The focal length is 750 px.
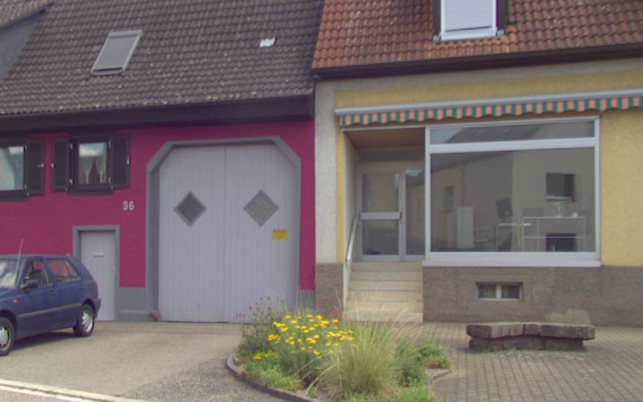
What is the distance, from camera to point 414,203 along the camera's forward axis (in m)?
18.8

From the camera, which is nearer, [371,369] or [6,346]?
[371,369]

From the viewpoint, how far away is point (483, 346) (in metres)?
10.5

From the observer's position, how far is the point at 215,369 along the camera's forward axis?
905 cm

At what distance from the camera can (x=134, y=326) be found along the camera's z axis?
585 inches

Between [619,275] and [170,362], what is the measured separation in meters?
8.26

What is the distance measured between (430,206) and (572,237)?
128 inches

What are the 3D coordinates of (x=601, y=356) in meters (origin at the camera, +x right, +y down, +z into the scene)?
(3.54, 1.96, 10.33)

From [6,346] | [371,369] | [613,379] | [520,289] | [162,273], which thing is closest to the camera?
[371,369]

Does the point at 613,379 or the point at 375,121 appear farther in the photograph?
the point at 375,121

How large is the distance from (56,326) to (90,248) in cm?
461

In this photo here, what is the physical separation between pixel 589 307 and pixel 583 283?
1.36ft

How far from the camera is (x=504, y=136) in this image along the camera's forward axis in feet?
56.0

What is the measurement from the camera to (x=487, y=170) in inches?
731

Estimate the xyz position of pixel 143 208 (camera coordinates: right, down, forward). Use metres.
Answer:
(-3.76, 0.15, 15.53)

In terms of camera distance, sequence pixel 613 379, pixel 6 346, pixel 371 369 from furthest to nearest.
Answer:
pixel 6 346
pixel 613 379
pixel 371 369

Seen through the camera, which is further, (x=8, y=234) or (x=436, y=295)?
(x=8, y=234)

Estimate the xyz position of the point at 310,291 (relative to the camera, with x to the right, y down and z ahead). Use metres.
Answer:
(-0.24, 1.72, 14.86)

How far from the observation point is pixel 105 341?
39.9 ft

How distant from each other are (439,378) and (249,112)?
25.0 ft

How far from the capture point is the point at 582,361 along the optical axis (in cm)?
983

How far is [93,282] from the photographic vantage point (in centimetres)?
1279

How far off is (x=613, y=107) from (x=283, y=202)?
605 cm
